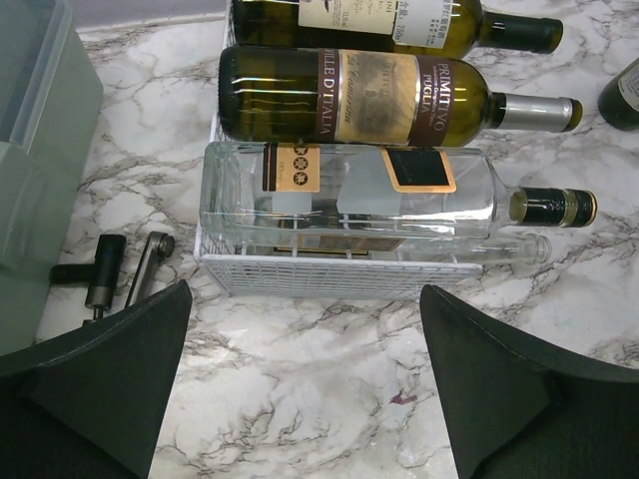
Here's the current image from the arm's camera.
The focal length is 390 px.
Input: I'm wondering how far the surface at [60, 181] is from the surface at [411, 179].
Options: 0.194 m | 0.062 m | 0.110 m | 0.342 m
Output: 0.342 m
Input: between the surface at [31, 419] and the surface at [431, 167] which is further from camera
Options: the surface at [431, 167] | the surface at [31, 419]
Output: the surface at [431, 167]
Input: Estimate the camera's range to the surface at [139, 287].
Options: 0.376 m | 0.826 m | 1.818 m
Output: 0.376 m
